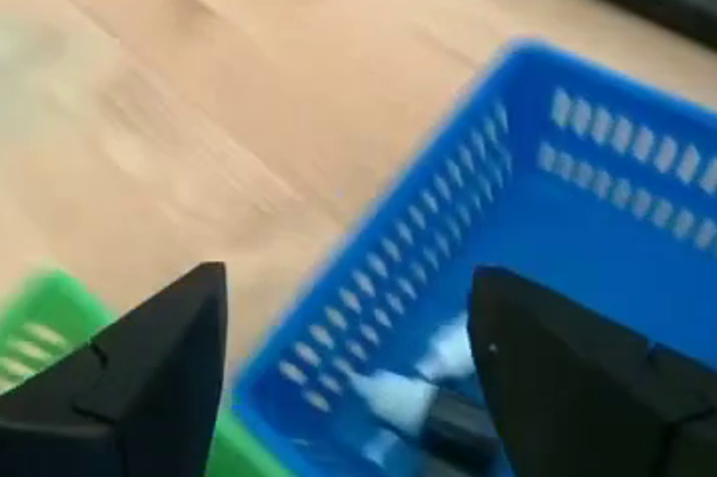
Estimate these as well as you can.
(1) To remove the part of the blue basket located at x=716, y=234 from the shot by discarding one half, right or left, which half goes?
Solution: right
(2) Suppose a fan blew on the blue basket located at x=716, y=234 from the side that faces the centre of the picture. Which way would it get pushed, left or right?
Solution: right
